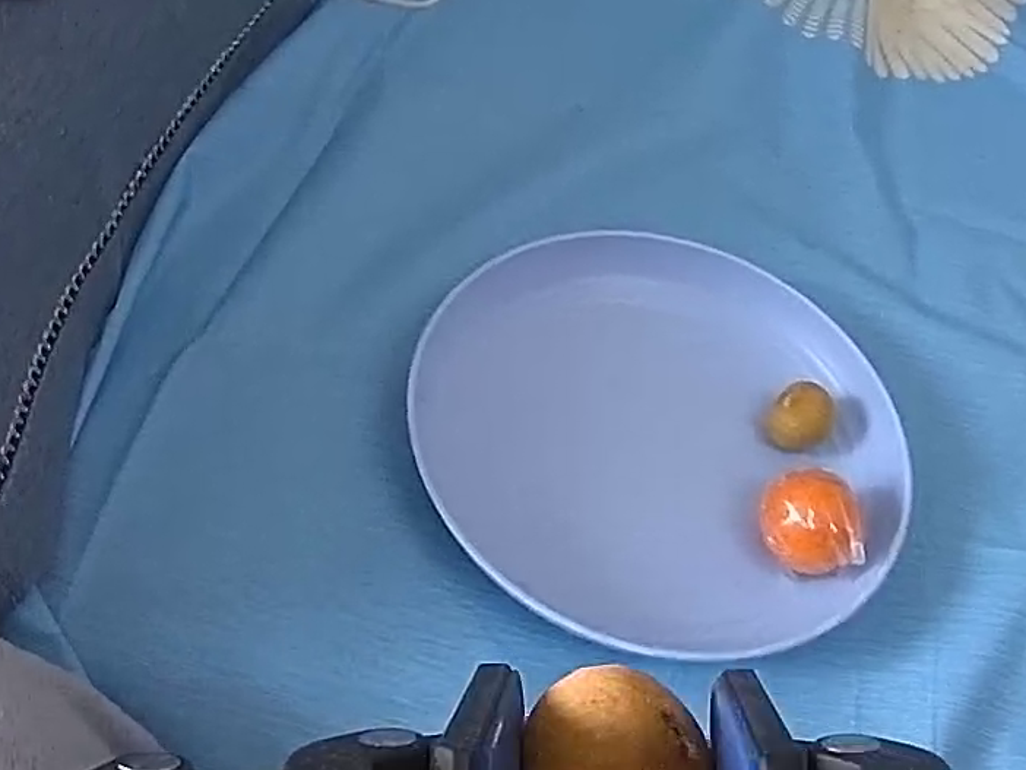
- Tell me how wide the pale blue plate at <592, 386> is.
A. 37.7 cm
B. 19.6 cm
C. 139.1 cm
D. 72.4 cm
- B. 19.6 cm
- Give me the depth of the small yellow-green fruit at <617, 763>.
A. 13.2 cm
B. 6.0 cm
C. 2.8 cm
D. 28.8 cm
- A. 13.2 cm
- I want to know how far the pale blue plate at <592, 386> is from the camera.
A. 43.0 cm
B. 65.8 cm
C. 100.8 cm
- A. 43.0 cm
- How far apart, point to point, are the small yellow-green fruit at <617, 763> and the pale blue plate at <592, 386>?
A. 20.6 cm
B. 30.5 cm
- B. 30.5 cm
